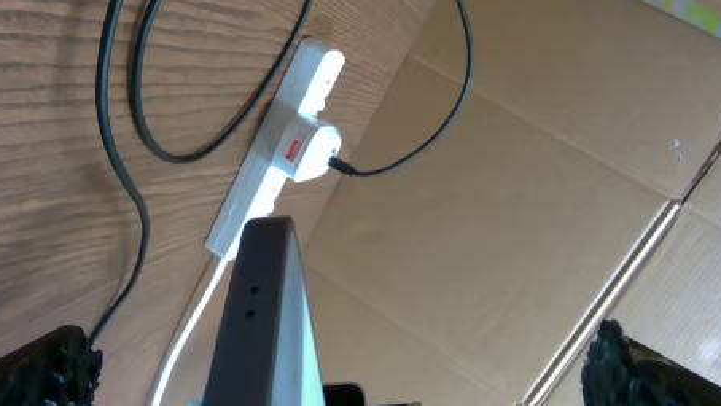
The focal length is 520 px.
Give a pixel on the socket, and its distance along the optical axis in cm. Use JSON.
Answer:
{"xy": [285, 156], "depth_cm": 40.7}

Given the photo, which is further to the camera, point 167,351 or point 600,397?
point 167,351

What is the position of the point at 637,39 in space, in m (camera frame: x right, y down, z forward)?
(0.373, -0.222, 0.690)

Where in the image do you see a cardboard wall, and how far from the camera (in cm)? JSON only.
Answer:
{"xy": [602, 123], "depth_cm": 71.8}

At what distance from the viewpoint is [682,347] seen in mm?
744

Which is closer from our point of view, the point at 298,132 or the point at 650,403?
the point at 650,403

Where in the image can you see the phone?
(253,314)

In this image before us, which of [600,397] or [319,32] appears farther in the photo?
[319,32]

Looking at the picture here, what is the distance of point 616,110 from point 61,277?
2.272ft

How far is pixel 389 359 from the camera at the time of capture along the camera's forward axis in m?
0.86

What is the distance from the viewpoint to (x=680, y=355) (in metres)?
0.75

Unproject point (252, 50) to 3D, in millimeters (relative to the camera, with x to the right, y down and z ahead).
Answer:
(-72, -102, 338)

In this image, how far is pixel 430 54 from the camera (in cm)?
76.0

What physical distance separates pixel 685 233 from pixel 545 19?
35.1 centimetres

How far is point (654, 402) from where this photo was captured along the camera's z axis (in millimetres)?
80

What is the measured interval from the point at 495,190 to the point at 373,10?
14.23 inches

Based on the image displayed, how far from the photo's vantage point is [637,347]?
87 millimetres

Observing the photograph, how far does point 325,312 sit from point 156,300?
1.544ft

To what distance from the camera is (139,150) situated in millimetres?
287

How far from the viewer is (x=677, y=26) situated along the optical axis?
676mm
